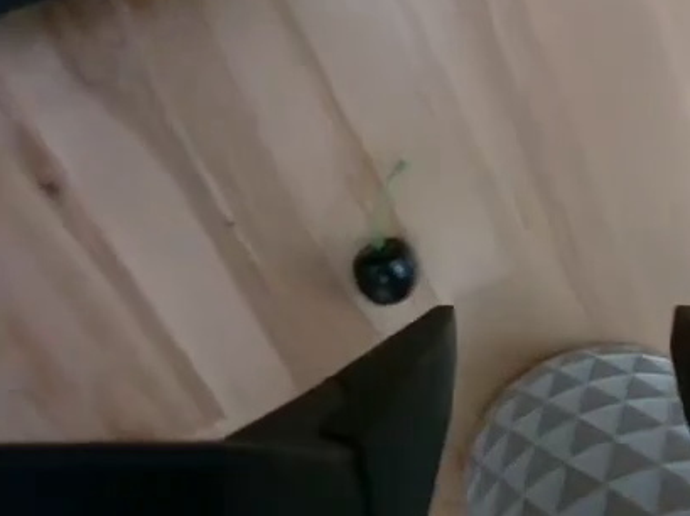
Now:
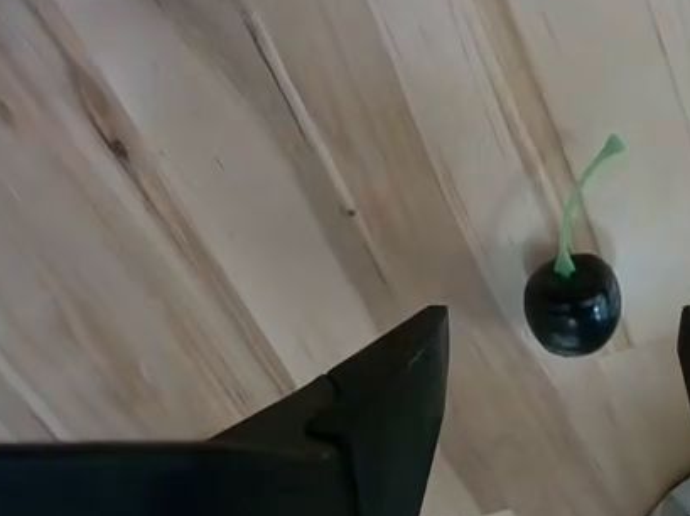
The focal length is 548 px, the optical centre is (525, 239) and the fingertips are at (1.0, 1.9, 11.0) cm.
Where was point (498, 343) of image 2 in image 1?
[338, 304]
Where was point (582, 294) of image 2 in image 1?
[387, 258]
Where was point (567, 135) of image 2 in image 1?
[375, 159]
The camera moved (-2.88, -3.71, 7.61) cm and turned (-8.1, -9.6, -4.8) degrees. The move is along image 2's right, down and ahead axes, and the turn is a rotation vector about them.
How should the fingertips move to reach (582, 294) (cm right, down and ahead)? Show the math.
Match in image 1: (387, 258)
Lens distortion: small
Without the rotation = (387, 258) rotated by (8.1, 9.6, 4.8) degrees = (483, 173)
Shift in y = 173 - 294 = -121 px
Pixels from centre = 173 - 239 = -66 px
Depth = (focal length × move down - pixels from centre × move ahead) / shift = (548 × (-3.71) - (-66) × 7.61) / (-121) = (-2033.08 - (-502.26)) / (-121) = -1530.82 / (-121) = 12.7 cm
Right of the camera = (x - centre x) × depth / focal length = (582 - 525) × 12.7 / 548 = 1.3 cm
Down from the camera = (y - centre y) × depth / focal length = (294 - 239) × 12.7 / 548 = 1.3 cm
Offset = (right, down, depth) - fingertips = (1.3, 1.3, 12.7) - (1.0, 1.9, 11.0) = (0.3, -0.6, 1.7) cm
Between the fingers? no
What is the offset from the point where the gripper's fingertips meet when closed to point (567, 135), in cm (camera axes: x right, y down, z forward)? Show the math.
Match in image 1: (375, 159)
Lens distortion: small
Without the rotation = (375, 159) rotated by (8.1, 9.6, 4.8) degrees = (477, 73)
Shift in x = 477 - 567 = -90 px
Pixels from centre = 477 - 525 = -48 px
Depth = (focal length × move right - pixels from centre × move ahead) / shift = (548 × (-2.88) - (-48) × 7.61) / (-90) = (-1578.24 - (-365.28)) / (-90) = -1212.96 / (-90) = 13.5 cm
Right of the camera = (x - centre x) × depth / focal length = (567 - 525) × 13.5 / 548 = 1.0 cm
Down from the camera = (y - centre y) × depth / focal length = (135 - 239) × 13.5 / 548 = -2.6 cm
Offset = (right, down, depth) - fingertips = (1.0, -2.6, 13.5) - (1.0, 1.9, 11.0) = (0.0, -4.5, 2.5) cm
Between the fingers? no
